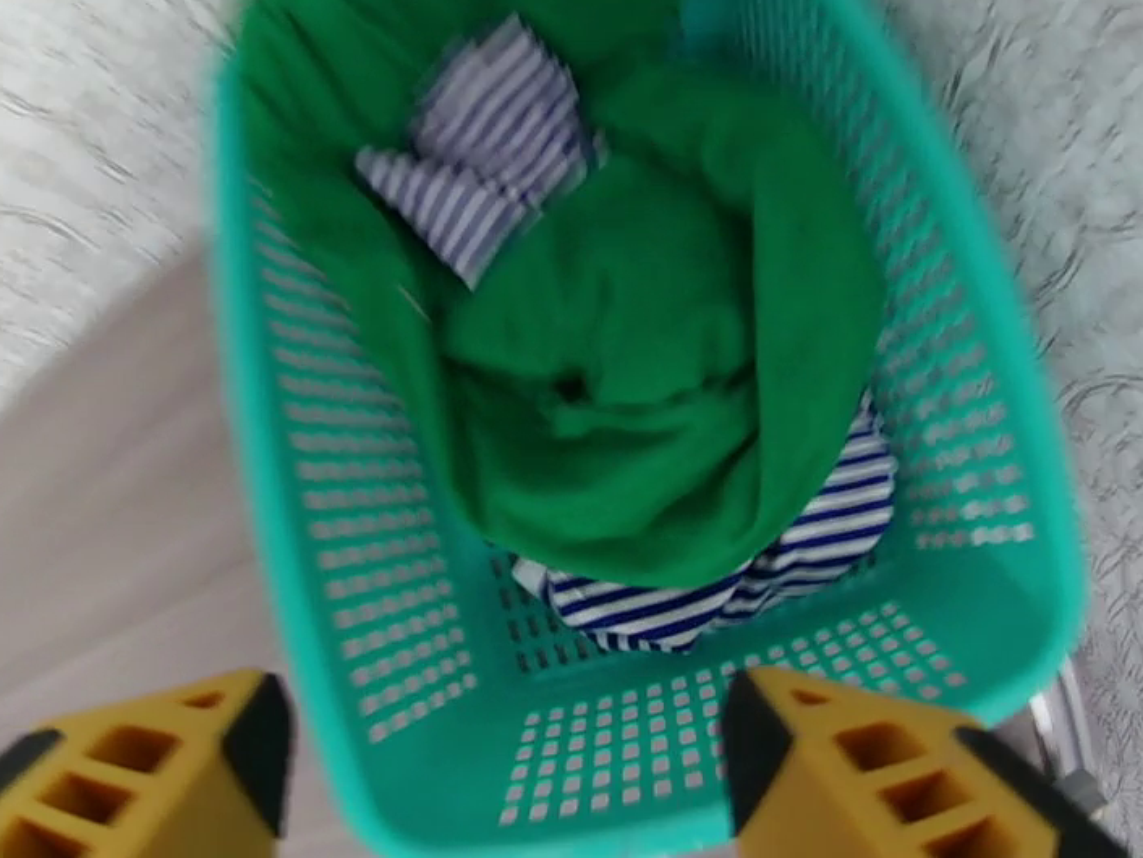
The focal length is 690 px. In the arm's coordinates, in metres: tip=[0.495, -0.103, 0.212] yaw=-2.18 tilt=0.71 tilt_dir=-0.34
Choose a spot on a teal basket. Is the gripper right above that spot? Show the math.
Teal basket: pixel (344, 523)
Where the gripper would land: (624, 588)
Gap right in the image ≈ -0.095 m
Gap up in the image ≈ 0.025 m
Image right, in the arm's axes = (cos(yaw), sin(yaw)) = (cos(-2.18), sin(-2.18)) = (-0.572, -0.820)
Image up, in the arm's axes = (-sin(yaw), cos(yaw)) = (0.820, -0.572)
Move = gap right · image right + gap up · image up = -0.095 · (-0.572, -0.820) + 0.025 · (0.820, -0.572) = (0.075, 0.064) m
Target = tip + move = (0.495, -0.103) + (0.075, 0.064) = (0.570, -0.039) m
Length of the move = √(0.075² + 0.064²) = 0.099 m
Lined up (within 0.02 m)? 0.099 ≥ 0.02, so no
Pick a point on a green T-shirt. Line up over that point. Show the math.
Green T-shirt: pixel (635, 358)
Where the gripper would land: (624, 588)
Gap right in the image ≈ 0.008 m
Gap up in the image ≈ 0.080 m
Image right, in the arm's axes = (cos(yaw), sin(yaw)) = (cos(-2.18), sin(-2.18)) = (-0.572, -0.820)
Image up, in the arm's axes = (-sin(yaw), cos(yaw)) = (0.820, -0.572)
Move = gap right · image right + gap up · image up = 0.008 · (-0.572, -0.820) + 0.080 · (0.820, -0.572) = (0.061, -0.052) m
Target = tip + move = (0.495, -0.103) + (0.061, -0.052) = (0.556, -0.155) m
Length of the move = √(0.061² + (-0.052)²) = 0.080 m
Lined up before the move (within 0.02 m)? 0.080 ≥ 0.02, so no
